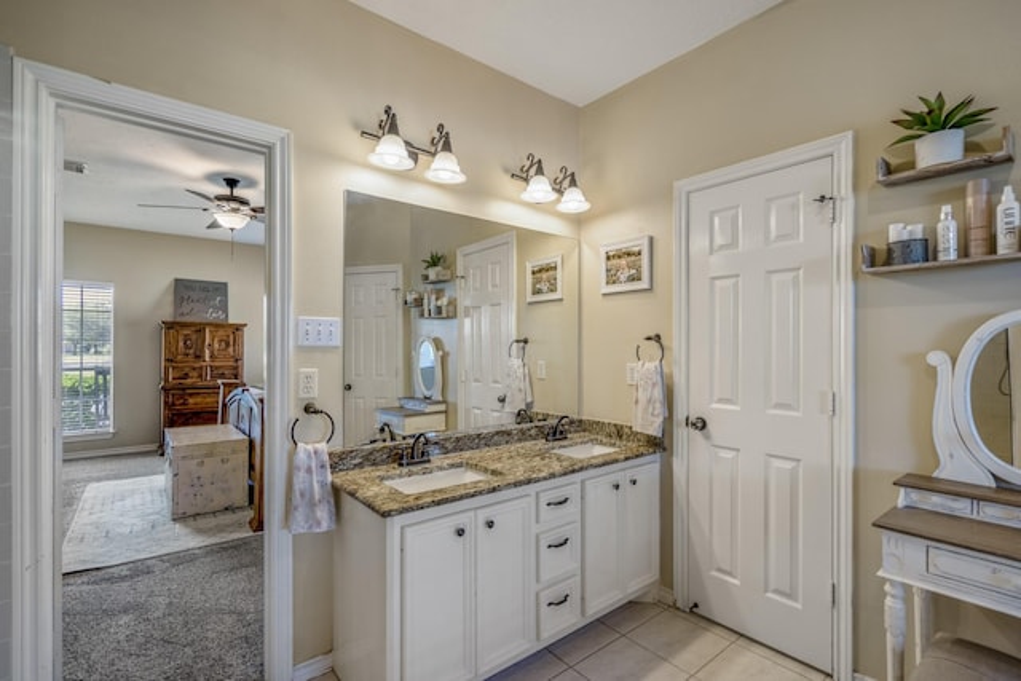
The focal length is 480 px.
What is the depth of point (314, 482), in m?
1.82
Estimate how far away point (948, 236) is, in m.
1.60
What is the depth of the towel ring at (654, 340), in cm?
253.3
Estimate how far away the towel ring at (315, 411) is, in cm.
193.3
